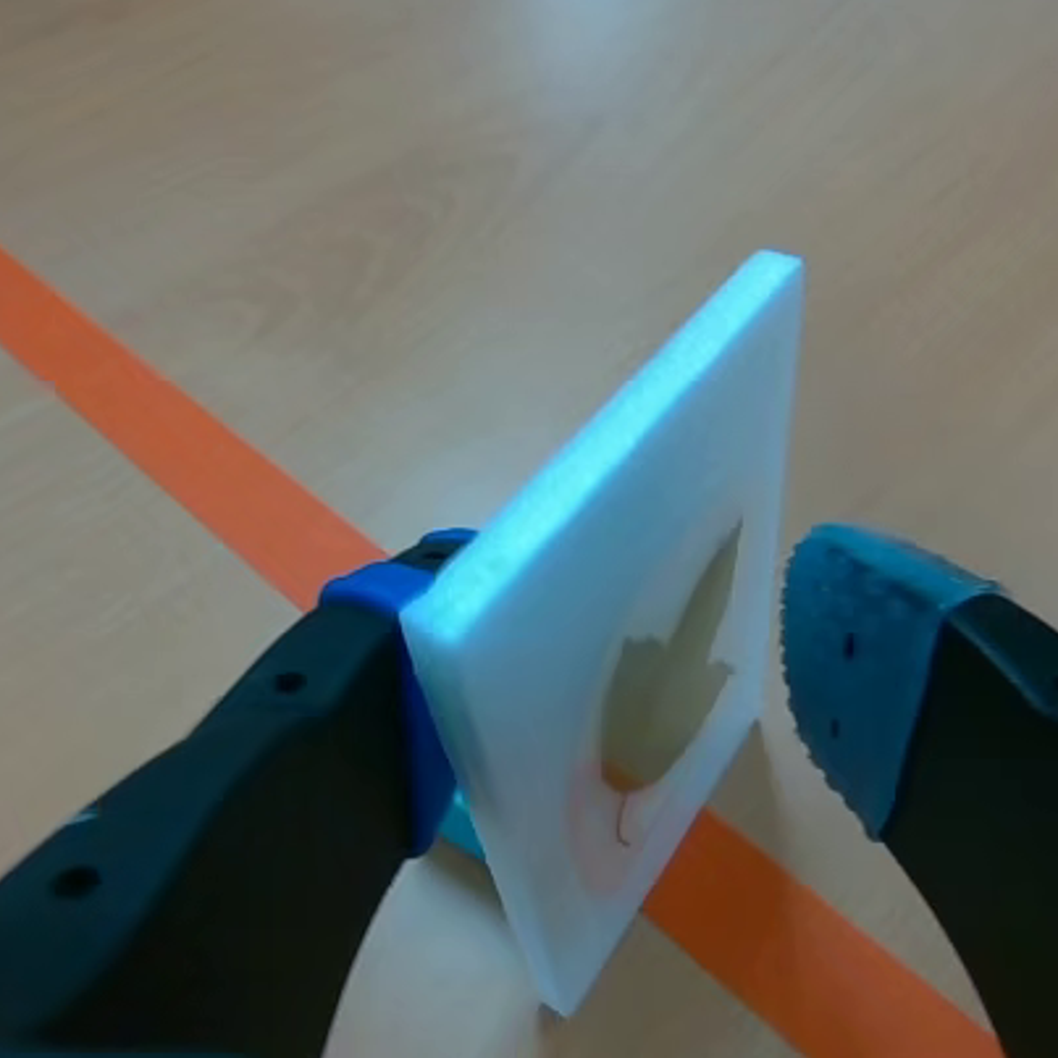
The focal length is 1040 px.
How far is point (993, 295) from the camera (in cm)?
25.0
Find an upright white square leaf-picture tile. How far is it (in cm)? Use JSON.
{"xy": [626, 442], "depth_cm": 10.6}
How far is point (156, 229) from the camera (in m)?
0.284
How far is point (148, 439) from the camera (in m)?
0.230
